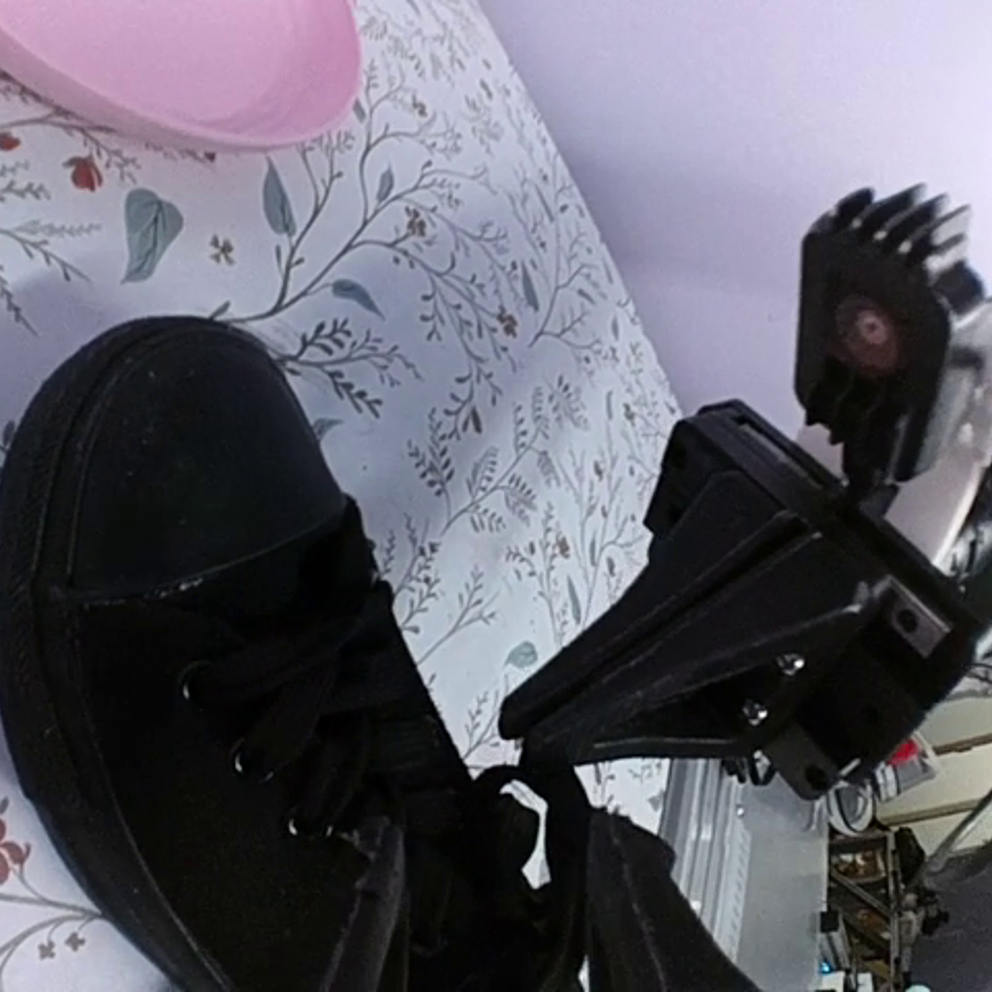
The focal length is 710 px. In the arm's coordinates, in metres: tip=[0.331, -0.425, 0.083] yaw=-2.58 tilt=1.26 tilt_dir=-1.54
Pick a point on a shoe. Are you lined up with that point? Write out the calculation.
Shoe: at (244, 776)
Spot straight below the gripper: (295, 836)
Gap right in the image ≈ -0.011 m
Gap up in the image ≈ 0.011 m
Image right, in the arm's axes = (cos(yaw), sin(yaw)) = (cos(-2.58), sin(-2.58)) = (-0.846, -0.533)
Image up, in the arm's axes = (-sin(yaw), cos(yaw)) = (0.533, -0.846)
Move = gap right × image right + gap up × image up = -0.011 × (-0.846, -0.533) + 0.011 × (0.533, -0.846) = (0.015, -0.003) m
Target = tip + move = (0.331, -0.425) + (0.015, -0.003) = (0.346, -0.428) m
Distance to move = √(0.015² + (-0.003)²) = 0.015 m
Lined up (within 0.02 m)? 0.015 < 0.02, so yes
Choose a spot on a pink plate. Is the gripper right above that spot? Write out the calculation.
Pink plate: at (199, 73)
Spot straight below the gripper: (295, 836)
Gap right in the image ≈ -0.060 m
Gap up in the image ≈ 0.211 m
Image right, in the arm's axes = (cos(yaw), sin(yaw)) = (cos(-2.58), sin(-2.58)) = (-0.846, -0.533)
Image up, in the arm's axes = (-sin(yaw), cos(yaw)) = (0.533, -0.846)
Move = gap right × image right + gap up × image up = -0.060 × (-0.846, -0.533) + 0.211 × (0.533, -0.846) = (0.163, -0.147) m
Target = tip + move = (0.331, -0.425) + (0.163, -0.147) = (0.494, -0.572) m
Distance to move = √(0.163² + (-0.147)²) = 0.219 m
Lined up (within 0.02 m)? 0.219 ≥ 0.02, so no
